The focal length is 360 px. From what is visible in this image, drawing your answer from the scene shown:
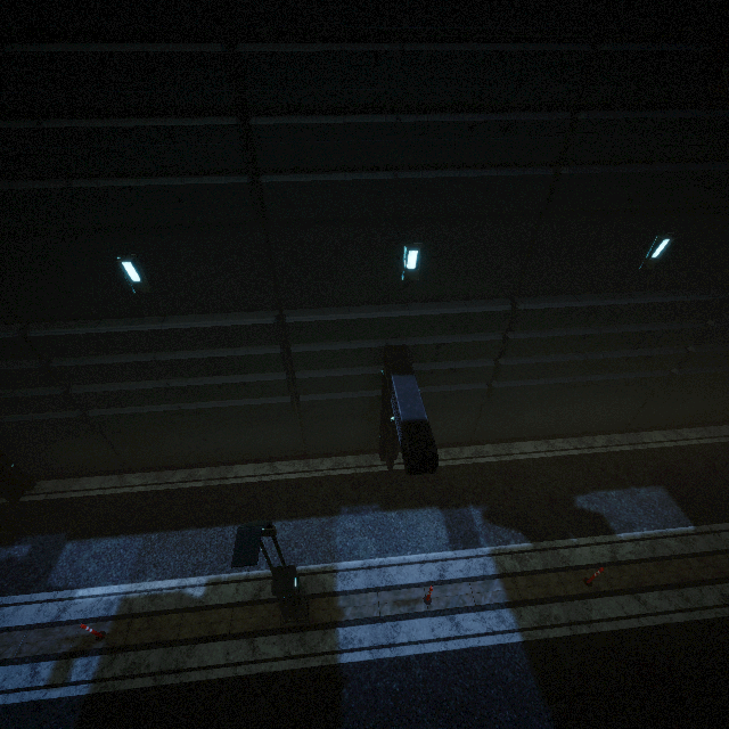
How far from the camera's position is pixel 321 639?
8.94 m

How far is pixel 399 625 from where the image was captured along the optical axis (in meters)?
9.16

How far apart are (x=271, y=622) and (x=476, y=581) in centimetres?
546

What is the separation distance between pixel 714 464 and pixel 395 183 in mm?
14609

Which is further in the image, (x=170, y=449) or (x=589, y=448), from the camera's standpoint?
(x=589, y=448)

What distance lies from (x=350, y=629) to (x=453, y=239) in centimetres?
977

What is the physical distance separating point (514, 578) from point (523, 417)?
5.06 m

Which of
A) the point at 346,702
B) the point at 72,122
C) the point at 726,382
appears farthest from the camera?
the point at 726,382

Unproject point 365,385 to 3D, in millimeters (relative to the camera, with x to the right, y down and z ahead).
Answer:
(17, 616, 10656)

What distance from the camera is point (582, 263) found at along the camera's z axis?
8.93m

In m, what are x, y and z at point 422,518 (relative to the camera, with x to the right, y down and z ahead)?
(1.77, 4.75, 11.22)

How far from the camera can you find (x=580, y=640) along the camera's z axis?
891 centimetres

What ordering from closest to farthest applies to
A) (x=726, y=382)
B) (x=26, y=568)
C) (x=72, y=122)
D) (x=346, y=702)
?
(x=72, y=122) → (x=346, y=702) → (x=26, y=568) → (x=726, y=382)

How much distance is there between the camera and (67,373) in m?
9.34

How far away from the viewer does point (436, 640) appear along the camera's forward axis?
891 centimetres

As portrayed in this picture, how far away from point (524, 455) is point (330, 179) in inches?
434

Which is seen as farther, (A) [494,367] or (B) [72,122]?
(A) [494,367]

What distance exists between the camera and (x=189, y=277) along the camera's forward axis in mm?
8195

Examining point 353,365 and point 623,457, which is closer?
point 353,365

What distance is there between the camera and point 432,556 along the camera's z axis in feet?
34.1

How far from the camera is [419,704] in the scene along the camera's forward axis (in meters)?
8.05

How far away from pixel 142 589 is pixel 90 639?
4.41 feet

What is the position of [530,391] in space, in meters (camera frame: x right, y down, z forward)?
(5.24, 0.85, 11.52)
